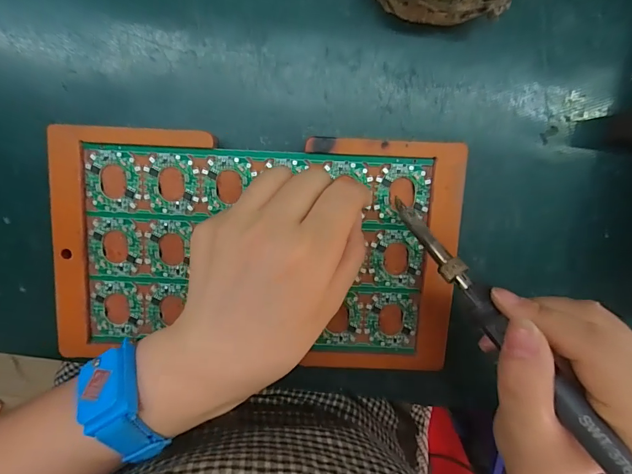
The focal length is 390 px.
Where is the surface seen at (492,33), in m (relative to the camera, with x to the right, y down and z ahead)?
(0.102, -0.118, 0.231)

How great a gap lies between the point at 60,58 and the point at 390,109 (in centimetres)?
19.8

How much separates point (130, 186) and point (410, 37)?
0.612 ft

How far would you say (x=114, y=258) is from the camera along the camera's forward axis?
0.761 ft

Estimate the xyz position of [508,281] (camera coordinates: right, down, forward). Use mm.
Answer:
(124, 29, 256)

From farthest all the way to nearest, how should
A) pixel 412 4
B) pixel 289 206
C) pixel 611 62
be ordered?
pixel 611 62
pixel 412 4
pixel 289 206

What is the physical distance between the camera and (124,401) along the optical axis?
0.17 metres

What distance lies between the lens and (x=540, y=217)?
0.824 ft

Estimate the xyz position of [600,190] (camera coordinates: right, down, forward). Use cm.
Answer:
(17.6, -2.8, 24.9)

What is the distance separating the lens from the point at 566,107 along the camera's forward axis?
0.789 feet

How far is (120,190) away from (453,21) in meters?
0.21

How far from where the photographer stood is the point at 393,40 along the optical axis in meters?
0.23

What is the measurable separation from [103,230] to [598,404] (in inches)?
10.33

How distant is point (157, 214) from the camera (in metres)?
0.23

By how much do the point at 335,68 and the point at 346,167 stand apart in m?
0.06

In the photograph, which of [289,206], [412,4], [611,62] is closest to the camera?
[289,206]

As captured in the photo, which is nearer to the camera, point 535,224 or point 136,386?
point 136,386

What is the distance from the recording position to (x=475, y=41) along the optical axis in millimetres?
232

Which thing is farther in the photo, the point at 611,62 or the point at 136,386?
the point at 611,62

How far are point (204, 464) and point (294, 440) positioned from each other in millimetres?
52

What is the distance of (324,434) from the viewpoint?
0.732ft

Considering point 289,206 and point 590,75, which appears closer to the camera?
point 289,206

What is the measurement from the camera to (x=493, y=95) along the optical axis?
23.8 centimetres
